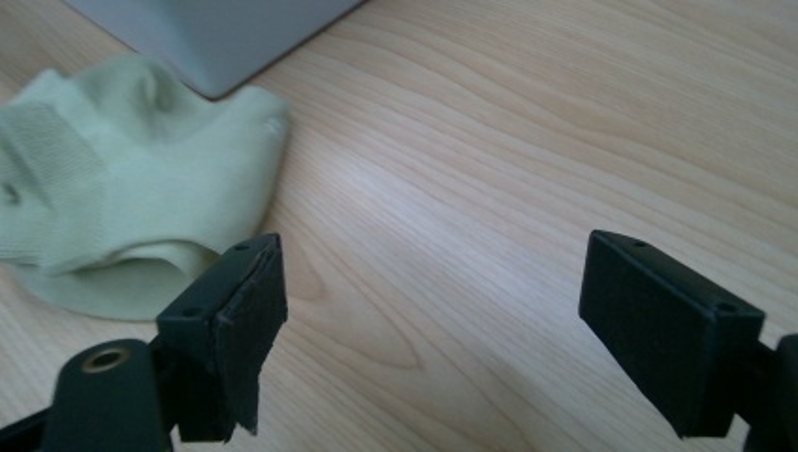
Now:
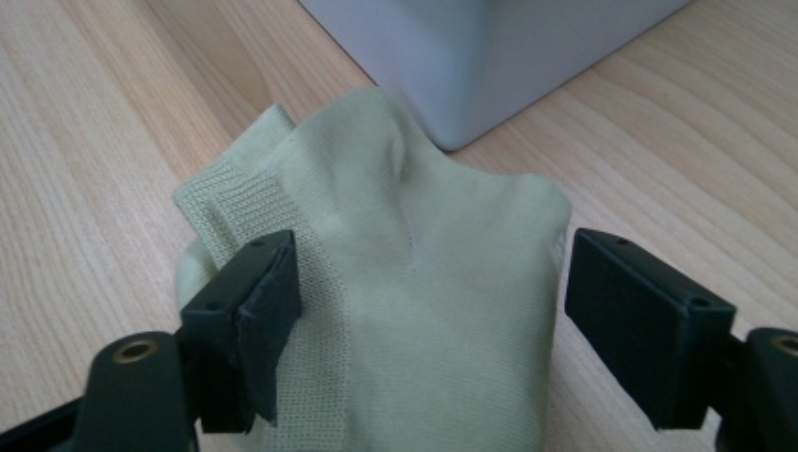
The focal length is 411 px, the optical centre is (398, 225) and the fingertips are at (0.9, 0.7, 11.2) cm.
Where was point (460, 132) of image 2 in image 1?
[215, 82]
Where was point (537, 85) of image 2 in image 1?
[269, 42]
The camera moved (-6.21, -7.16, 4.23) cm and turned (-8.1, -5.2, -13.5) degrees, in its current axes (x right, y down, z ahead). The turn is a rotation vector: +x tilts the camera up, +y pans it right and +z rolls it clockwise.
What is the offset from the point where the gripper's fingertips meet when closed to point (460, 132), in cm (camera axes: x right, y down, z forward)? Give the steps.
In image 1: (215, 82)
Lens distortion: small
Corrected for the turn = (215, 82) rotated by (8.1, 5.2, 13.5) degrees = (293, -17)
Disparity in x = 293 - 460 = -167 px
Pixels from centre = 293 - 398 = -105 px
Depth = (focal length * move right - pixels from centre * move ahead) / disparity = (411 * (-6.21) - (-105) * 4.23) / (-167) = (-2552.31 - (-444.15)) / (-167) = -2108.16 / (-167) = 12.6 cm
Right of the camera = (x - centre x) * depth / focal length = (460 - 398) * 12.6 / 411 = 1.9 cm
Down from the camera = (y - centre y) * depth / focal length = (132 - 225) * 12.6 / 411 = -2.9 cm
Offset = (right, down, depth) - fingertips = (1.9, -2.9, 12.6) - (0.9, 0.7, 11.2) = (1.0, -3.6, 1.4) cm
Between the fingers? no
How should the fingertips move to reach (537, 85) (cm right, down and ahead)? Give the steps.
In image 1: (269, 42)
Lens distortion: small
Corrected for the turn = (269, 42) rotated by (8.1, 5.2, 13.5) degrees = (356, -51)
Disparity in x = 356 - 537 = -181 px
Pixels from centre = 356 - 398 = -42 px
Depth = (focal length * move right - pixels from centre * move ahead) / disparity = (411 * (-6.21) - (-42) * 4.23) / (-181) = (-2552.31 - (-177.66)) / (-181) = -2374.65 / (-181) = 13.1 cm
Right of the camera = (x - centre x) * depth / focal length = (537 - 398) * 13.1 / 411 = 4.4 cm
Down from the camera = (y - centre y) * depth / focal length = (85 - 225) * 13.1 / 411 = -4.5 cm
Offset = (right, down, depth) - fingertips = (4.4, -4.5, 13.1) - (0.9, 0.7, 11.2) = (3.5, -5.2, 1.9) cm
Between the fingers? no
